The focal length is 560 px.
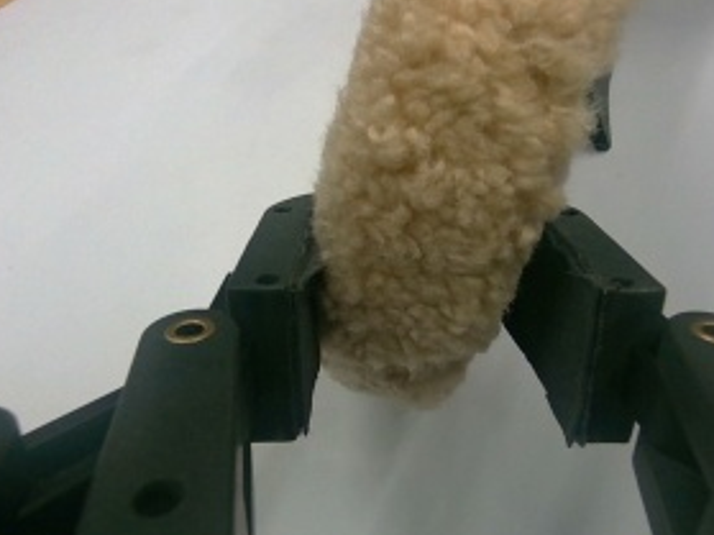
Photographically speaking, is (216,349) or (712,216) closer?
(216,349)

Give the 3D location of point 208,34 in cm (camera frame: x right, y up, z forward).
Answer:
(-7.9, 12.5, 30.2)

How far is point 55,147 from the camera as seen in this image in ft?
0.85

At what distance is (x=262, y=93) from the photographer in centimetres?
25.8

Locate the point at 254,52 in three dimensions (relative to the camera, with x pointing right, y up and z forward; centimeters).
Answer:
(-5.1, 10.8, 28.2)

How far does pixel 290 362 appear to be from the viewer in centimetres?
8.1

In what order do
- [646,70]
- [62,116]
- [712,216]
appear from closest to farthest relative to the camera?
1. [712,216]
2. [646,70]
3. [62,116]

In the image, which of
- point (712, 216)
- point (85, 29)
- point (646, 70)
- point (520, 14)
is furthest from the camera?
point (85, 29)

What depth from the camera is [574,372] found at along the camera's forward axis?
82 millimetres

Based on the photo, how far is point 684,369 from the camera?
2.62 inches

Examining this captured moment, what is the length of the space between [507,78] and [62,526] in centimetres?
7.6

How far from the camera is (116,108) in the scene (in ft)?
0.89

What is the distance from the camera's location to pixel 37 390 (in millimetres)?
175

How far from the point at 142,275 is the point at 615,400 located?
0.539 ft

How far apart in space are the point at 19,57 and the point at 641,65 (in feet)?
1.08

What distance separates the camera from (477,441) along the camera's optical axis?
0.459 ft

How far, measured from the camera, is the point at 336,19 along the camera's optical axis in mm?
289

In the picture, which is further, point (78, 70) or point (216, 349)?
point (78, 70)

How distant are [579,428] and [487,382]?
68mm

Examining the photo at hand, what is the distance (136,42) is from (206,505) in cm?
31.8

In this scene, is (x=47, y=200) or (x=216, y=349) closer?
(x=216, y=349)

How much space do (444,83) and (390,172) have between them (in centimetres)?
1.4

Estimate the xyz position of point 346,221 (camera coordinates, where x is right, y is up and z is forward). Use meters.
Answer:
(-0.001, 0.007, 0.081)
